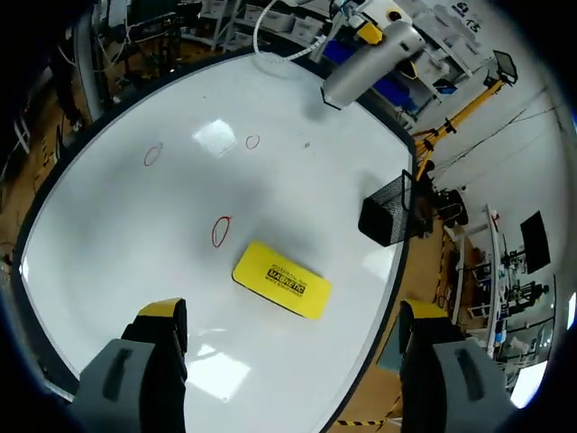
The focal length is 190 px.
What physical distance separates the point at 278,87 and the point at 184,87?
21.3cm

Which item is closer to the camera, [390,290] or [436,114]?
[390,290]

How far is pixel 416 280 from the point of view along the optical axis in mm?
1419

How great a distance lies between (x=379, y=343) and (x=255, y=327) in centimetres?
20.9

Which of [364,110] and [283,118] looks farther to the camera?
[364,110]

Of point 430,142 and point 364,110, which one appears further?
point 430,142

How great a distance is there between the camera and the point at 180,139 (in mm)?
234

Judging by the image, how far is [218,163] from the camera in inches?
9.65

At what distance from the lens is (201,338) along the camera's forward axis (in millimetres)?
164

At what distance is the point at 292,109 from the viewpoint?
0.345m

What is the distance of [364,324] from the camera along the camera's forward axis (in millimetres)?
240

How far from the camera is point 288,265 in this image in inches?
8.05

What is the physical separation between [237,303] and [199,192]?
14.4 centimetres

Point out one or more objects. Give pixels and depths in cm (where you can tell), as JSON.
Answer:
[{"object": "eraser", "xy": [281, 279], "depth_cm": 19.6}, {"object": "mesh holder", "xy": [389, 210]}]

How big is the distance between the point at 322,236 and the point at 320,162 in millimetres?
132

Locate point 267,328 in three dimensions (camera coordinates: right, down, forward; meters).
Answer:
(-0.030, 0.126, 0.195)

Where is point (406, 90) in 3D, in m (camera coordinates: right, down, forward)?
(1.085, -1.253, 1.266)

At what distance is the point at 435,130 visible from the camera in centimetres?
136.4
